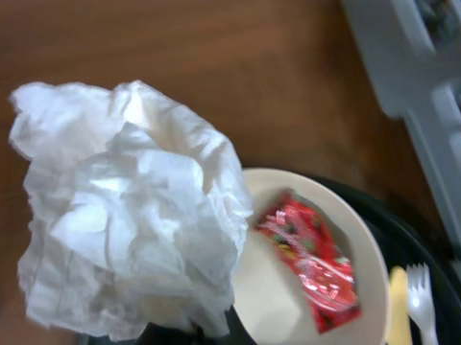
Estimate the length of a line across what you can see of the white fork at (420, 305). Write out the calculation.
Actual size ≈ 2.3 cm
Edges: (407, 307), (432, 304)
Size in pixels = √((432 - 407)² + (307 - 304)²) = 25 px
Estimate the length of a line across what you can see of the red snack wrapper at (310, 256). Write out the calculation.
Actual size ≈ 11.8 cm
Edges: (278, 203), (348, 320)
Size in pixels = √((348 - 278)² + (320 - 203)²) = 136 px
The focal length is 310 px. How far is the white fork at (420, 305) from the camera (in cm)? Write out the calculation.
Distance from the camera = focal length × actual size / size in pixels = 310 × 2.3 / 25 = 28.5 cm
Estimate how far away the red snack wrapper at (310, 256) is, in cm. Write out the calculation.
Distance from the camera = focal length × actual size / size in pixels = 310 × 11.8 / 136 = 26.9 cm
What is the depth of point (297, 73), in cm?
33.4
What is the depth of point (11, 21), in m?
0.33
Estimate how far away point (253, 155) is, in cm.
31.8
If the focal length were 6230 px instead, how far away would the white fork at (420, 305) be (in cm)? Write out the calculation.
Distance from the camera = focal length × actual size / size in pixels = 6230 × 2.3 / 25 = 573.2 cm
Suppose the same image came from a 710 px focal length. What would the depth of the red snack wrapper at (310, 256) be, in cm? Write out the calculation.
Distance from the camera = focal length × actual size / size in pixels = 710 × 11.8 / 136 = 61.6 cm
